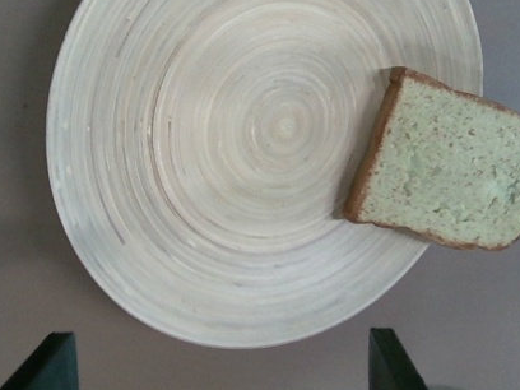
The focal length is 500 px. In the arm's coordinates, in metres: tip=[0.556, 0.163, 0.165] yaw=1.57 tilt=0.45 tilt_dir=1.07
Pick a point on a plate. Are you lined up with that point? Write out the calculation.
Plate: at (233, 38)
Spot straight below the gripper: (139, 189)
Gap right in the image ≈ 0.069 m
Gap up in the image ≈ 0.085 m
Image right, in the arm's axes = (cos(yaw), sin(yaw)) = (cos(1.57), sin(1.57)) = (0.001, 1.000)
Image up, in the arm's axes = (-sin(yaw), cos(yaw)) = (-1.000, 0.001)
Move = gap right * image right + gap up * image up = 0.069 * (0.001, 1.000) + 0.085 * (-1.000, 0.001) = (-0.085, 0.069) m
Target = tip + move = (0.556, 0.163) + (-0.085, 0.069) = (0.471, 0.232) m
Distance to move = sqrt((-0.085)^2 + 0.069^2) = 0.109 m
Lined up (within 0.02 m)? 0.109 >= 0.02, so no
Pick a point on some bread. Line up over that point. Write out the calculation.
Bread: at (454, 170)
Spot straight below the gripper: (139, 189)
Gap right in the image ≈ 0.222 m
Gap up in the image ≈ -0.013 m (measured parallel to the ground, though from here the point appears above the landing spot)
Image right, in the arm's axes = (cos(yaw), sin(yaw)) = (cos(1.57), sin(1.57)) = (0.001, 1.000)
Image up, in the arm's axes = (-sin(yaw), cos(yaw)) = (-1.000, 0.001)
Move = gap right * image right + gap up * image up = 0.222 * (0.001, 1.000) + (-0.013) * (-1.000, 0.001) = (0.013, 0.222) m
Target = tip + move = (0.556, 0.163) + (0.013, 0.222) = (0.569, 0.385) m
Distance to move = sqrt(0.013^2 + 0.222^2) = 0.222 m
Already lined up (within 0.02 m)? 0.222 >= 0.02, so no
